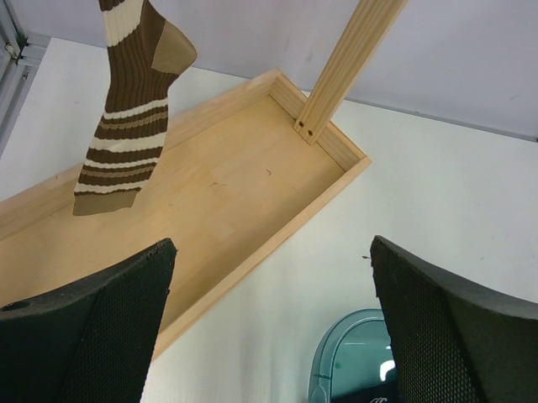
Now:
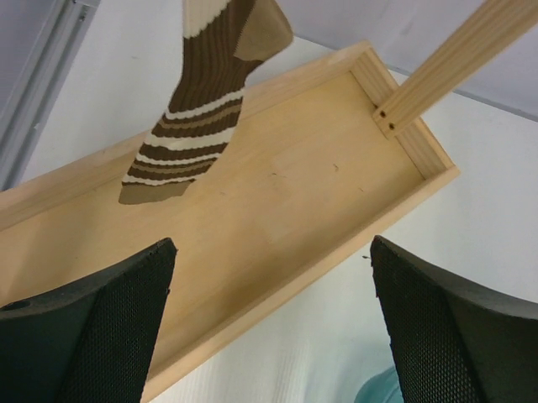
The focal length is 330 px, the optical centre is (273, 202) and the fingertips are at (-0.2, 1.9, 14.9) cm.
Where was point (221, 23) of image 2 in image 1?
[135, 39]
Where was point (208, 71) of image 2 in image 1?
[131, 77]
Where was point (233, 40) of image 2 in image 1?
[148, 55]
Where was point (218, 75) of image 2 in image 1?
[141, 81]
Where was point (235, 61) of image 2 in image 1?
[154, 72]
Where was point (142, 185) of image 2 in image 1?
[93, 194]
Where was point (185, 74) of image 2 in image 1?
[113, 77]
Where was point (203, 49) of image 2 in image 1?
[123, 58]
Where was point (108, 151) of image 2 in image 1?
[60, 176]
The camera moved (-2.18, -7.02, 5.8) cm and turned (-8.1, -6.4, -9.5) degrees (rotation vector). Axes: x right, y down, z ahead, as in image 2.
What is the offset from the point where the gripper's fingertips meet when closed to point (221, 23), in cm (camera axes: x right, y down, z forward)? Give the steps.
In image 1: (135, 39)
Lens distortion: small
Corrected for the turn = (135, 39) rotated by (8.1, 6.4, 9.5) degrees = (200, -36)
Parallax in y = -36 - 23 = -59 px
Pixels from centre = -36 - 202 = -238 px
Depth = (focal length * move down - pixels from centre * move ahead) / parallax = (330 * (-7.02) - (-238) * 5.8) / (-59) = (-2316.6 - (-1380.4)) / (-59) = -936.2 / (-59) = 15.9 cm
Right of the camera = (x - centre x) * depth / focal length = (221 - 273) * 15.9 / 330 = -2.5 cm
Down from the camera = (y - centre y) * depth / focal length = (23 - 202) * 15.9 / 330 = -8.6 cm
From the fingertips = (right, down, depth) - fingertips = (-2.5, -8.6, 15.9) - (-0.2, 1.9, 14.9) = (-2.3, -10.5, 1.0) cm
Between the fingers? no
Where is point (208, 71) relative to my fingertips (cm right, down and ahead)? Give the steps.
In image 1: (131, 77)
Lens distortion: small
Corrected for the turn = (131, 77) rotated by (8.1, 6.4, 9.5) degrees = (191, 6)
Parallax in y = 6 - 71 = -65 px
Pixels from centre = 6 - 202 = -196 px
Depth = (focal length * move down - pixels from centre * move ahead) / parallax = (330 * (-7.02) - (-196) * 5.8) / (-65) = (-2316.6 - (-1136.8)) / (-65) = -1179.8 / (-65) = 18.2 cm
Right of the camera = (x - centre x) * depth / focal length = (208 - 273) * 18.2 / 330 = -3.6 cm
Down from the camera = (y - centre y) * depth / focal length = (71 - 202) * 18.2 / 330 = -7.2 cm
From the fingertips = (right, down, depth) - fingertips = (-3.6, -7.2, 18.2) - (-0.2, 1.9, 14.9) = (-3.4, -9.1, 3.3) cm
Between the fingers? no
